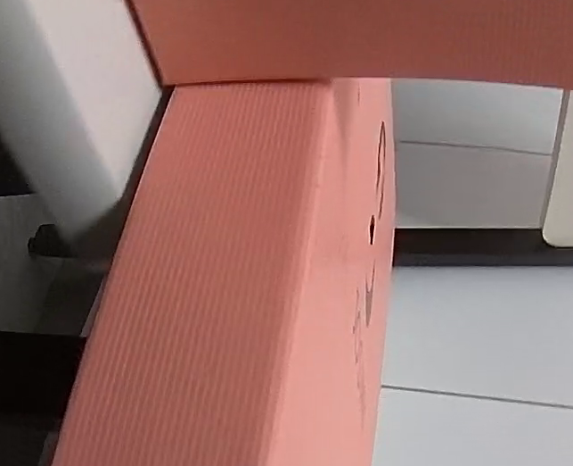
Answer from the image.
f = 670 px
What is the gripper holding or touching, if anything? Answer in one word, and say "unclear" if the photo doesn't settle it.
Unclear
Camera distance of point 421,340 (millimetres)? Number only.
724
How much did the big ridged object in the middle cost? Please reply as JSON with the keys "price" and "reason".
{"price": null, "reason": "I can't tell the price from the photo, as no price is visible."}
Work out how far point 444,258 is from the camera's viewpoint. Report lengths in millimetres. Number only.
753
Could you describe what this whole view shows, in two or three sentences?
A salmon-pink object that looks like a cardboard box, with fine ridges on one face and dark printed marks on another, fills the middle of the view, and a darker orange-pink flap or panel crosses the top. On the right are pale panels with thin lines and a dark strip between them. A smooth whitish part and some dark areas are on the left.
